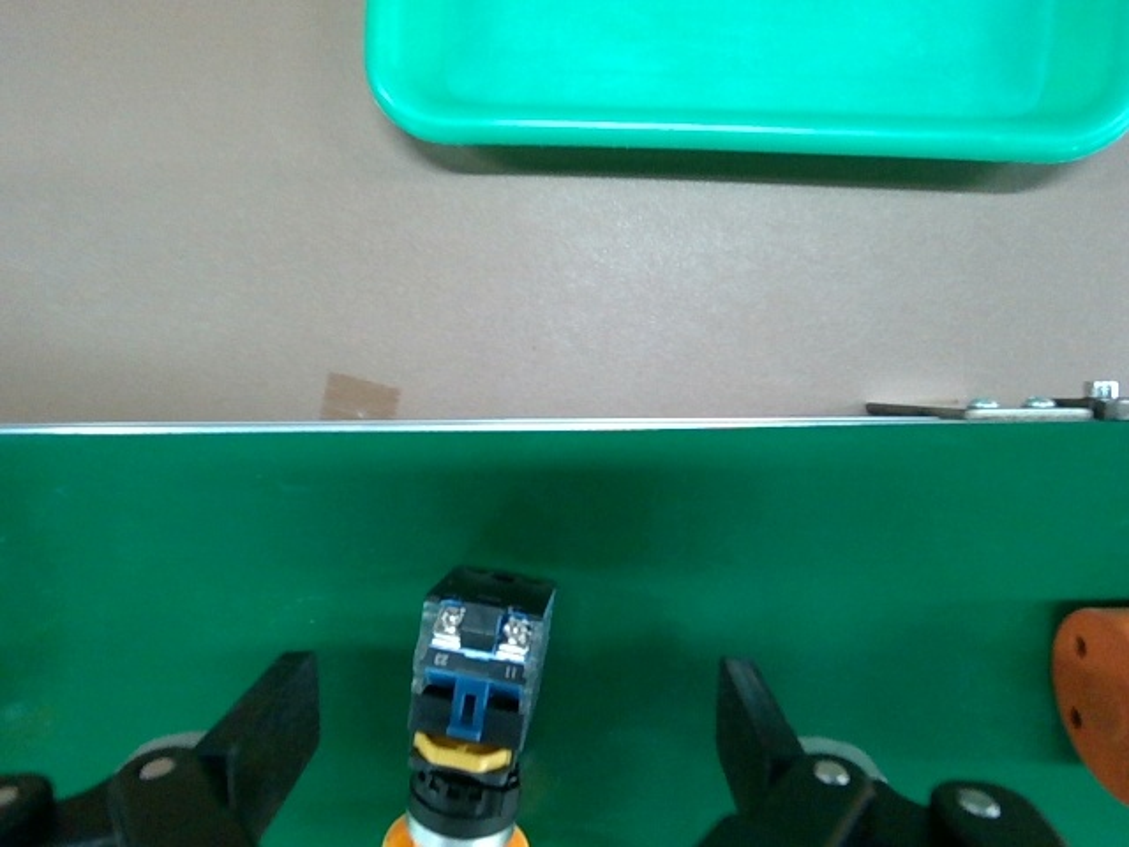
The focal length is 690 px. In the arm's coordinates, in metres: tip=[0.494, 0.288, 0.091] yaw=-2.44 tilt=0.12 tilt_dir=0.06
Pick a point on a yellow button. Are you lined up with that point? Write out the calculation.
Yellow button: at (475, 697)
Where the gripper would land: (523, 674)
Gap right in the image ≈ -0.009 m
Gap up in the image ≈ 0.001 m
Image right, in the arm's axes = (cos(yaw), sin(yaw)) = (cos(-2.44), sin(-2.44)) = (-0.764, -0.645)
Image up, in the arm's axes = (-sin(yaw), cos(yaw)) = (0.645, -0.764)
Move = gap right × image right + gap up × image up = -0.009 × (-0.764, -0.645) + 0.001 × (0.645, -0.764) = (0.008, 0.005) m
Goal = tip + move = (0.494, 0.288) + (0.008, 0.005) = (0.502, 0.293) m
Distance to move = √(0.008² + 0.005²) = 0.009 m
Lined up (within 0.02 m)? 0.009 < 0.02, so yes
